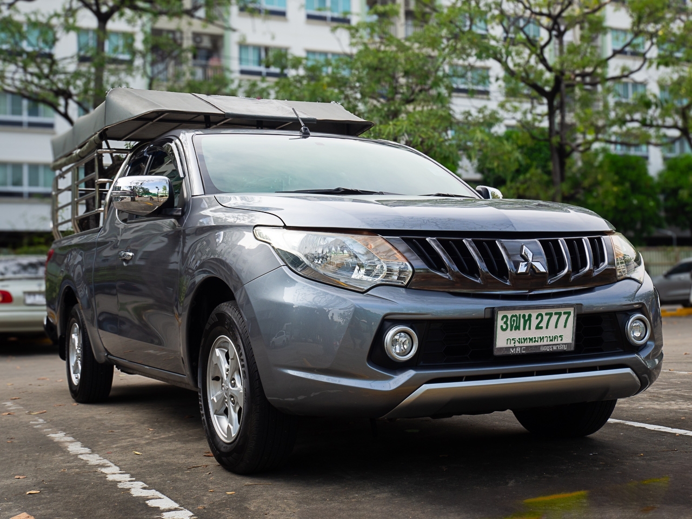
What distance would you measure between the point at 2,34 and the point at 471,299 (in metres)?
28.4

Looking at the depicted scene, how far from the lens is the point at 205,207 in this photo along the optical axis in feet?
15.0

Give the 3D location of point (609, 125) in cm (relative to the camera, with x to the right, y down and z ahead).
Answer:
(724, -369, 2428)

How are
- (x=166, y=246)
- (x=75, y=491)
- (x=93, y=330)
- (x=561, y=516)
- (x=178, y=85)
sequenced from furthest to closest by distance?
(x=178, y=85), (x=93, y=330), (x=166, y=246), (x=75, y=491), (x=561, y=516)

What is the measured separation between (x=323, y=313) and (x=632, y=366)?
1494 millimetres

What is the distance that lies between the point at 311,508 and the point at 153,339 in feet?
6.14

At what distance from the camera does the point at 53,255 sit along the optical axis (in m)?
7.64

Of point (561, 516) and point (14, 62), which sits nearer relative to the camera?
point (561, 516)

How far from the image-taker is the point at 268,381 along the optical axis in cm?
385

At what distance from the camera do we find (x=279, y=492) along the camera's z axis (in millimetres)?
3902

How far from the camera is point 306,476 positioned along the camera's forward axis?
418 cm

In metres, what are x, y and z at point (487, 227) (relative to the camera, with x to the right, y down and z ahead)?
(0.62, -0.14, 3.86)

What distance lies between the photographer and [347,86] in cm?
2108

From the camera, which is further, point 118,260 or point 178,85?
point 178,85

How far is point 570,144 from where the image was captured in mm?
22969

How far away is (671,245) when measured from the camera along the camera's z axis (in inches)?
2365

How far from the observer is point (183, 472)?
14.4ft

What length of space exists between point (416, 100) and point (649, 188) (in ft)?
125

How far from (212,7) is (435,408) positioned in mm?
21952

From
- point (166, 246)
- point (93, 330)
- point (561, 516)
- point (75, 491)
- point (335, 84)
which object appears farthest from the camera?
point (335, 84)

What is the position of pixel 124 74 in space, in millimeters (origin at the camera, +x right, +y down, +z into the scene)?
(-6017, -5033, 24031)

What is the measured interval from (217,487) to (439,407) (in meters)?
1.12

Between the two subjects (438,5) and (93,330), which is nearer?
(93,330)
